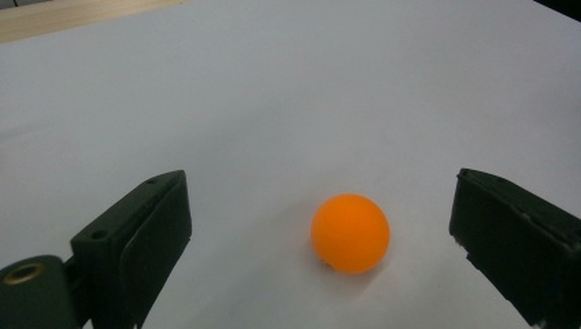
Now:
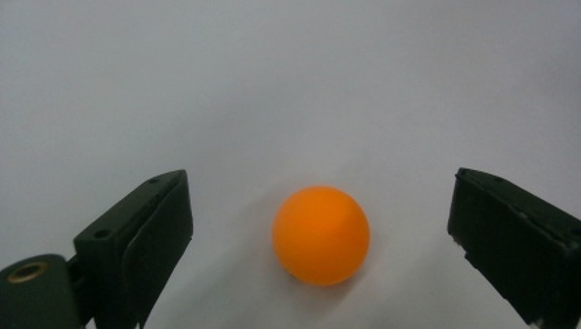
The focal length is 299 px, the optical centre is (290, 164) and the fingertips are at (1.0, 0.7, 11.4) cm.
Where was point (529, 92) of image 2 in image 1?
[530, 118]
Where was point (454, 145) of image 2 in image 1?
[461, 162]
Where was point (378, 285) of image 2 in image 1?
[396, 277]
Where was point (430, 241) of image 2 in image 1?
[441, 242]
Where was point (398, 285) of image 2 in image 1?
[412, 278]
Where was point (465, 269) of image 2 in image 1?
[470, 269]
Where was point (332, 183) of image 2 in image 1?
[355, 191]
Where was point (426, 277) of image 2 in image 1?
[436, 273]
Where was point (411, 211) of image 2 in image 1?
[424, 217]
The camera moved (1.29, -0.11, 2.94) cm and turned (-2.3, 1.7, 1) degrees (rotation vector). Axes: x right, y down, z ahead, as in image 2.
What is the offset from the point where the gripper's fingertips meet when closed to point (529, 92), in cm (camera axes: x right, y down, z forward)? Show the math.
Match in image 1: (530, 118)
Lens distortion: small
With the camera's turn undone = (530, 118) rotated by (2.3, -1.7, -1) degrees = (516, 103)
Disparity in x = 516 − 529 = -13 px
Pixels from centre = 516 − 290 = 226 px
Depth = (focal length × move right − pixels from centre × move ahead) / disparity = (299 × 1.29 − 226 × 2.94) / (-13) = (385.71 − 664.44) / (-13) = -278.73 / (-13) = 21.4 cm
Right of the camera ≈ 17.3 cm
Down from the camera ≈ -5.2 cm
Offset = (right, down, depth) − fingertips = (17.3, -5.2, 21.4) − (1.0, 0.7, 11.4) = (16.3, -5.9, 10.0) cm
Between the fingers? no
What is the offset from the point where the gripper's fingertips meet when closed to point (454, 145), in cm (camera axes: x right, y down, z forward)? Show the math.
Match in image 1: (461, 162)
Lens distortion: small
With the camera's turn undone = (461, 162) rotated by (2.3, -1.7, -1) degrees = (449, 147)
Disparity in x = 449 − 454 = -5 px, too small to triangulate
Depth ≈ 18.7 cm
Right of the camera = (x − centre x) × depth / focal length = (454 − 290) × 18.7 / 299 = 10.3 cm
Down from the camera = (y − centre y) × depth / focal length = (145 − 164) × 18.7 / 299 = -1.2 cm
Offset = (right, down, depth) − fingertips = (10.3, -1.2, 18.7) − (1.0, 0.7, 11.4) = (9.3, -1.9, 7.3) cm
Between the fingers? no
